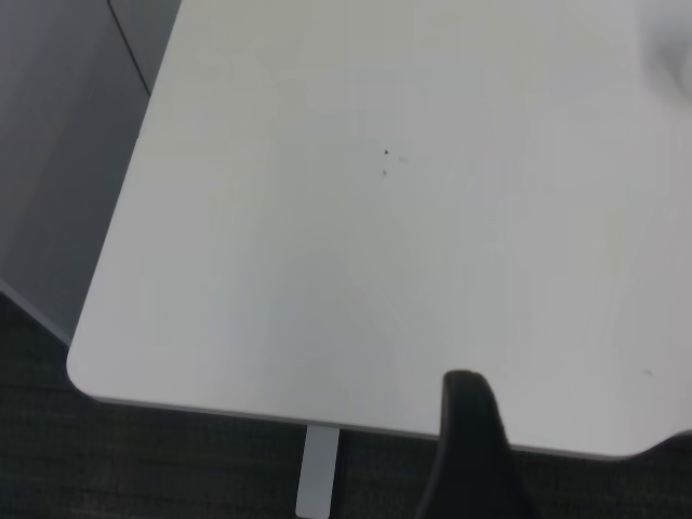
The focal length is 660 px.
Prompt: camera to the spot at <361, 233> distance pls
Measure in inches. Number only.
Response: 21.1

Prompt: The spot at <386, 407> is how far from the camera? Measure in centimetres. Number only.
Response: 46.9

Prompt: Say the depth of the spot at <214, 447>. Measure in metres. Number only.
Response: 1.325

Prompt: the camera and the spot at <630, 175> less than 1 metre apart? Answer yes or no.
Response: yes

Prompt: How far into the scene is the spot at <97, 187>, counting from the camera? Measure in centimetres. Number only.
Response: 107.5

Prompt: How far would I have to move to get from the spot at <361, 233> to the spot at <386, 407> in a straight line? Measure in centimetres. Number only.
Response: 14.5

